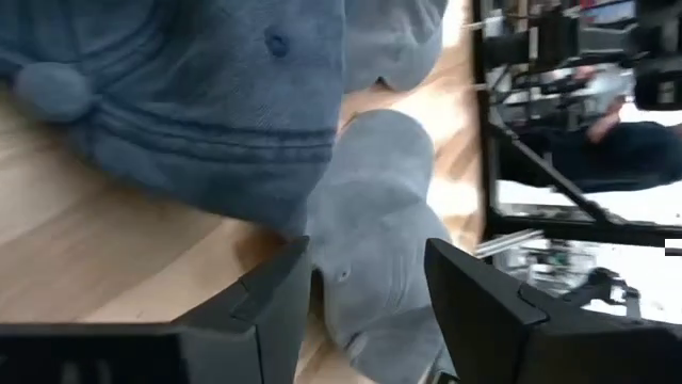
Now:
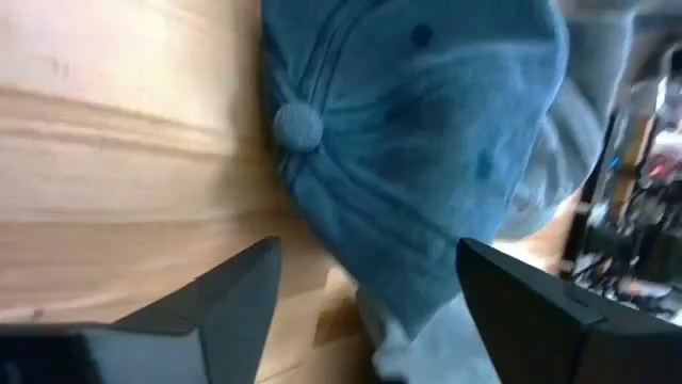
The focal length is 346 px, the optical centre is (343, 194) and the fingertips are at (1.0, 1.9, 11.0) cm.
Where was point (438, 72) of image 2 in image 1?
out of view
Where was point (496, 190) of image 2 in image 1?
[311, 60]
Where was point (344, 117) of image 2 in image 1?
[115, 56]
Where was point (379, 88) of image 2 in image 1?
[143, 3]
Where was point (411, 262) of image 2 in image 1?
[249, 173]
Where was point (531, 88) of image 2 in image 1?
out of view
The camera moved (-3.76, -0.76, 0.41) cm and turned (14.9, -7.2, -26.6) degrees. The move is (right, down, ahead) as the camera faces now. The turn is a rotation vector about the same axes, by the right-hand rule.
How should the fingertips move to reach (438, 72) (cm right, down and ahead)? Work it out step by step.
Match in image 1: out of view, so can't triangulate
Depth: about 13.1 cm
Right of the camera = (x - centre x) * depth / focal length = (438 - 343) * 13.1 / 346 = 3.6 cm
Down from the camera = (y - centre y) * depth / focal length = (72 - 194) * 13.1 / 346 = -4.6 cm
From the fingertips = (right, down, depth) - fingertips = (3.6, -4.6, 13.1) - (1.0, 1.9, 11.0) = (2.6, -6.5, 2.1) cm
Would closing now pinch that exact spot? no
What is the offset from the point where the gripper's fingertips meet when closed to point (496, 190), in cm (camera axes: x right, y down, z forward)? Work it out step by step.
Match in image 1: (311, 60)
Lens distortion: small
Without the rotation = (311, 60) rotated by (-14.9, 7.2, 26.6) degrees = (394, 162)
Shift in x = 394 - 496 = -102 px
Pixels from centre = 394 - 343 = 51 px
Depth = (focal length * move right - pixels from centre * move ahead) / shift = (346 * (-3.76) - 51 * 0.41) / (-102) = (-1300.96 - 20.91) / (-102) = -1321.87 / (-102) = 13.0 cm
Right of the camera = (x - centre x) * depth / focal length = (496 - 343) * 13.0 / 346 = 5.7 cm
Down from the camera = (y - centre y) * depth / focal length = (190 - 194) * 13.0 / 346 = -0.2 cm
From the fingertips = (right, down, depth) - fingertips = (5.7, -0.2, 13.0) - (1.0, 1.9, 11.0) = (4.7, -2.1, 2.0) cm
Would closing now pinch that exact spot? no
